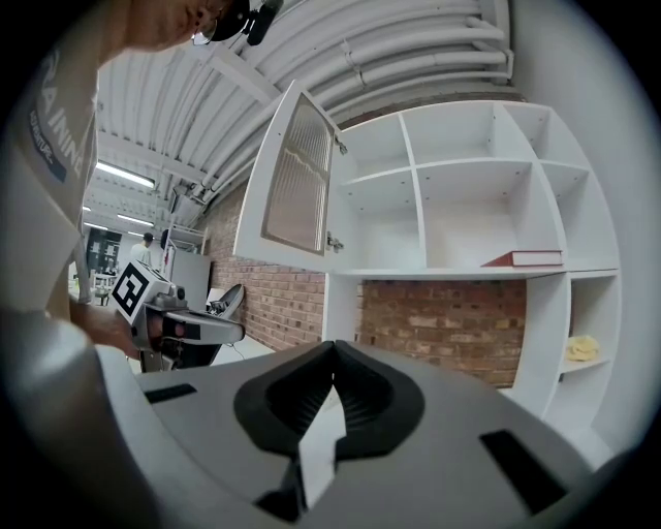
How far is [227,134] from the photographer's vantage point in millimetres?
1346

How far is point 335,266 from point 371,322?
36.9cm

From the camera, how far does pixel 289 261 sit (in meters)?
0.355

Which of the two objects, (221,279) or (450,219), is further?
(221,279)

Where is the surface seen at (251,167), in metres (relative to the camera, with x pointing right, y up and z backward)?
(-1.022, 1.215, -1.619)

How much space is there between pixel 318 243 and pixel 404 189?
369mm

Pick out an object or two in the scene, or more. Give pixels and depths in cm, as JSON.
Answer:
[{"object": "shelves", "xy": [467, 271], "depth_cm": 30.2}]

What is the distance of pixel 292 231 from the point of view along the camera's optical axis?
36.4 centimetres

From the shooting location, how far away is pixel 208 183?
1.772 meters

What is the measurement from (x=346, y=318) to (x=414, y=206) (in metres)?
0.547

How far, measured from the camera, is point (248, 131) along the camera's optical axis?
103.7cm

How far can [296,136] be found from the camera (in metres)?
0.364

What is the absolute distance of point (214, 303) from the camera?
1114mm

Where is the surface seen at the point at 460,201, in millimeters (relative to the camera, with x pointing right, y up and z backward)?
(509, 253, -494)

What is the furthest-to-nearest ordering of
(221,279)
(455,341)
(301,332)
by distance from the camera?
(221,279), (301,332), (455,341)

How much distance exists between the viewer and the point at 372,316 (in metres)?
0.698

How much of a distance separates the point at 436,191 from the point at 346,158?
408mm

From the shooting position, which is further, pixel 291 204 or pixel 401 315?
pixel 401 315
